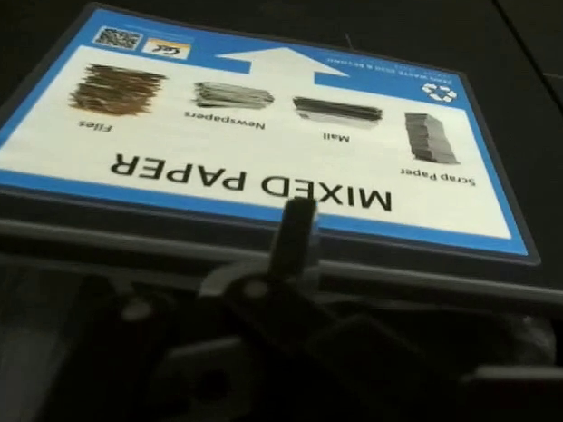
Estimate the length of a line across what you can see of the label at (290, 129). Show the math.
Physical size ≈ 28.3 cm
Edges: (24, 93), (493, 158)
Apparent size = sqrt((493 - 24)^2 + (158 - 93)^2) = 473 px
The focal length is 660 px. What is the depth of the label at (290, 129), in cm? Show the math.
Depth = focal length * physical size / apparent size = 660 * 28.3 / 473 = 39.5 cm
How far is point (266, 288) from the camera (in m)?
0.11
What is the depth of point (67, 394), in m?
0.09
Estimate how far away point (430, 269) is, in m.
0.33
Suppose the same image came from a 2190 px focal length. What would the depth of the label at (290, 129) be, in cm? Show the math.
Depth = focal length * physical size / apparent size = 2190 * 28.3 / 473 = 131.0 cm
